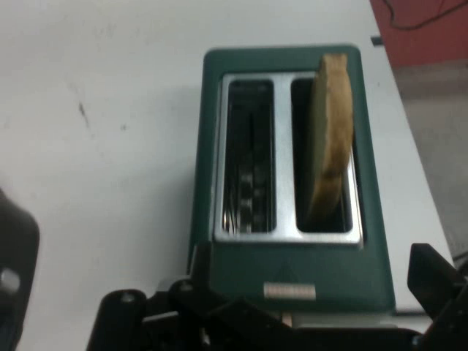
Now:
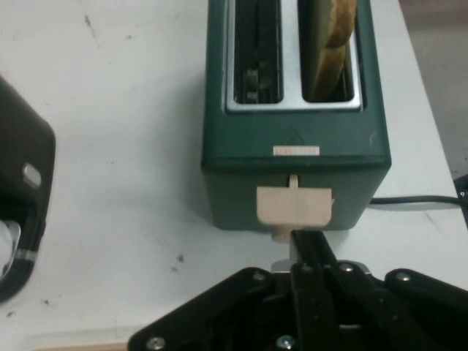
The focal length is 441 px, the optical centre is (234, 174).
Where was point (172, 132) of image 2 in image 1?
[162, 228]
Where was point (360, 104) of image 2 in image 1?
[359, 238]
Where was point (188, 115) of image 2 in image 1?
[180, 210]
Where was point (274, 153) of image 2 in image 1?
[265, 292]
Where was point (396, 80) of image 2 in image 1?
[396, 178]
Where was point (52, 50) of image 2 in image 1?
[44, 138]
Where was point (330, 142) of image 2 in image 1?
[327, 280]
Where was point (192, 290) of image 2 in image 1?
out of view
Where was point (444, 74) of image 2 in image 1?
[444, 144]
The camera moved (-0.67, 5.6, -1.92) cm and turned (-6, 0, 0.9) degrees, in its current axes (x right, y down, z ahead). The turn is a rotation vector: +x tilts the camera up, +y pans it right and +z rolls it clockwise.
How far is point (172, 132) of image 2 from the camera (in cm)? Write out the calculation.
Match in image 1: (162, 228)
Lens distortion: small
Corrected for the turn = (162, 228) rotated by (6, 0, -0.9) degrees = (163, 183)
Shift in y = 183 - 132 = 51 px
Pixels from centre = 183 - 174 = 9 px
Depth = (focal length · move down - pixels from centre · move ahead) / shift = (441 · 5.6 - 9 · (-1.92)) / 51 = (2469.6 - (-17.28)) / 51 = 2486.88 / 51 = 48.8 cm
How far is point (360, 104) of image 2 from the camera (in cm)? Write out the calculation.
Match in image 1: (359, 238)
Lens distortion: small
Corrected for the turn = (359, 238) rotated by (6, 0, -0.9) degrees = (358, 189)
Shift in y = 189 - 104 = 85 px
Pixels from centre = 189 - 174 = 15 px
Depth = (focal length · move down - pixels from centre · move ahead) / shift = (441 · 5.6 - 15 · (-1.92)) / 85 = (2469.6 - (-28.8)) / 85 = 2498.4 / 85 = 29.4 cm
